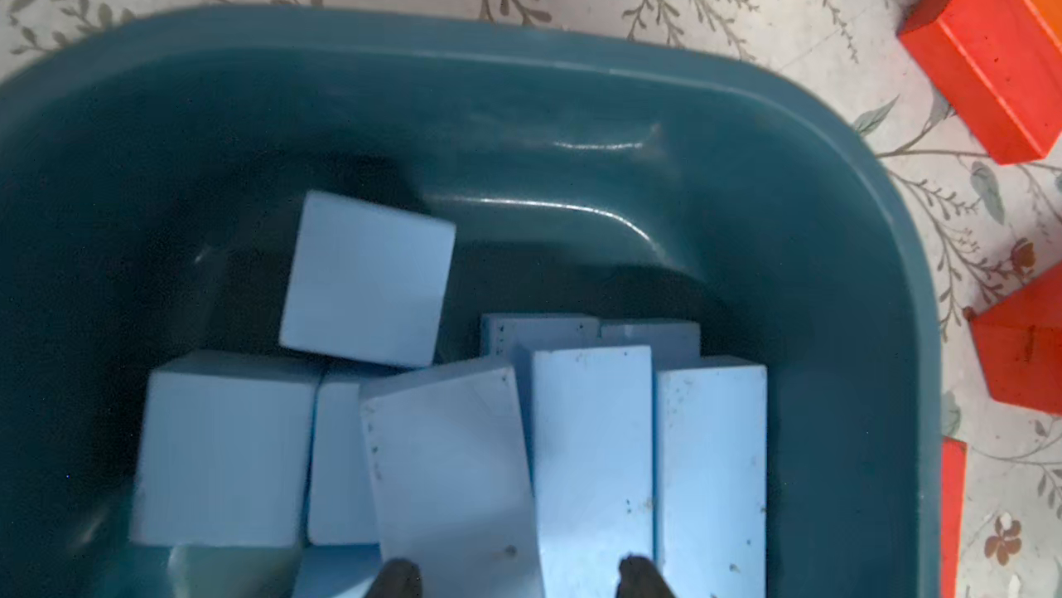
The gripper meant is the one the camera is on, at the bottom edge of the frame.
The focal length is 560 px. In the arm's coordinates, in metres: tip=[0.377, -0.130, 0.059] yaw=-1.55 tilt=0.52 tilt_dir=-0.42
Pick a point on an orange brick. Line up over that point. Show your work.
Orange brick: pixel (1014, 29)
Spot straight below the gripper: (524, 567)
Offset right in the image ~ 0.157 m
Offset up in the image ~ 0.117 m
Image right, in the arm's axes = (cos(yaw), sin(yaw)) = (cos(-1.55), sin(-1.55)) = (0.021, -1.000)
Image up, in the arm's axes = (-sin(yaw), cos(yaw)) = (1.000, 0.021)
Move = offset right * image right + offset up * image up = 0.157 * (0.021, -1.000) + 0.117 * (1.000, 0.021) = (0.120, -0.155) m
Goal = tip + move = (0.377, -0.130) + (0.120, -0.155) = (0.497, -0.285) m
Distance to move = sqrt(0.120**2 + (-0.155)**2) = 0.196 m
Lined up already (within 0.02 m)? 0.196 >= 0.02, so no
